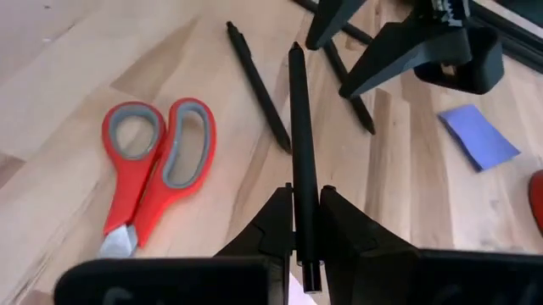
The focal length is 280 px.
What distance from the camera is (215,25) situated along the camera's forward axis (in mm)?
264

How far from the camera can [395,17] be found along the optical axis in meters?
0.390

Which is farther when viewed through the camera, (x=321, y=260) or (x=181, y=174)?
(x=181, y=174)

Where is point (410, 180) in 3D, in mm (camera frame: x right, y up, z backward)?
(122, -26, -250)

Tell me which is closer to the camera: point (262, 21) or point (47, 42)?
point (47, 42)

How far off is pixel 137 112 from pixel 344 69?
200mm

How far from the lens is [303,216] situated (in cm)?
9.3

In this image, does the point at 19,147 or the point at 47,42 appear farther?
the point at 47,42

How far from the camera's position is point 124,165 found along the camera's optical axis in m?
0.167

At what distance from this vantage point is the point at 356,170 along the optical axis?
0.774ft

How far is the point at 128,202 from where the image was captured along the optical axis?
158 millimetres

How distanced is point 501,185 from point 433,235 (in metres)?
0.128

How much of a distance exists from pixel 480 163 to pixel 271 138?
232mm

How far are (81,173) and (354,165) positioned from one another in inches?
7.84

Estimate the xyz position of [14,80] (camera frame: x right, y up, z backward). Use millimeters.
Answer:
(-172, 47, -179)

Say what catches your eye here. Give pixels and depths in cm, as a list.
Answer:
- thin dark pen [296, 127]: 11.8 cm

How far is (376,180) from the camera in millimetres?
237

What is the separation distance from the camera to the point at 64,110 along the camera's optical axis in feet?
0.591
